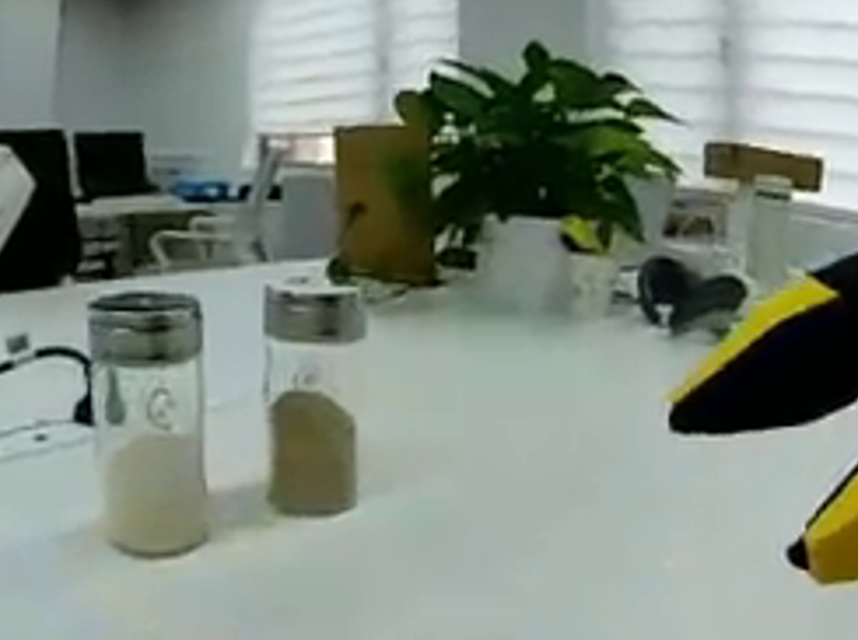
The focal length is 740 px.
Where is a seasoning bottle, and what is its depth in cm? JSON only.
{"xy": [141, 330], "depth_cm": 32.2}
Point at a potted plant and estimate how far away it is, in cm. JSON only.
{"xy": [537, 148], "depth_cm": 87.5}
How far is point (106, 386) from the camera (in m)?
0.331
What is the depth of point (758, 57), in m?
2.030
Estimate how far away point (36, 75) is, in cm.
478.1
